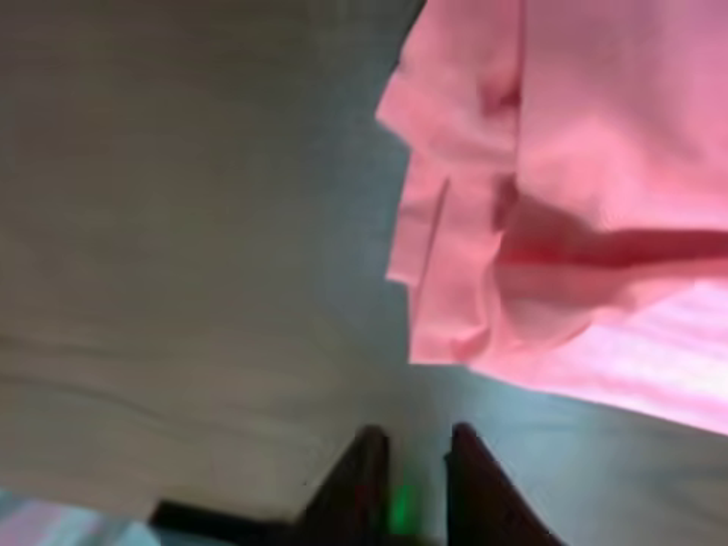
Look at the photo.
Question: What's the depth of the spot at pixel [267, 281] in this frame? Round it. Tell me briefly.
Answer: Estimated at 23 centimetres.

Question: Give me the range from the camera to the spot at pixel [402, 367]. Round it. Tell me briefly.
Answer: 24 centimetres, roughly.

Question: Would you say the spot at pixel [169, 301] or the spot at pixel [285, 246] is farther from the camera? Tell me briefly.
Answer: Looks like the spot at pixel [169, 301].

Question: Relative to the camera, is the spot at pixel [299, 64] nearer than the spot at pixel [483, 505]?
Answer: No.

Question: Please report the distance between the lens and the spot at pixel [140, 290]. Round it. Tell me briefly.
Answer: Approximately 26 centimetres.

